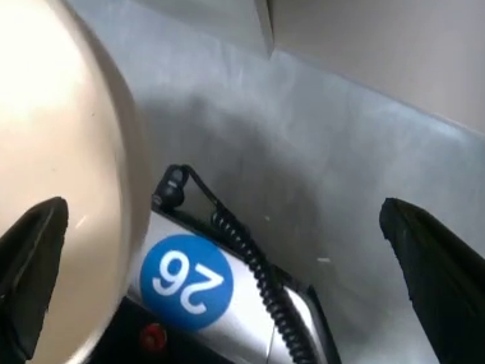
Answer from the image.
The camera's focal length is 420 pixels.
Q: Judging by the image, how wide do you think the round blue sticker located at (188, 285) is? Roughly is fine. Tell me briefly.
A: About 95 mm, judging by the image.
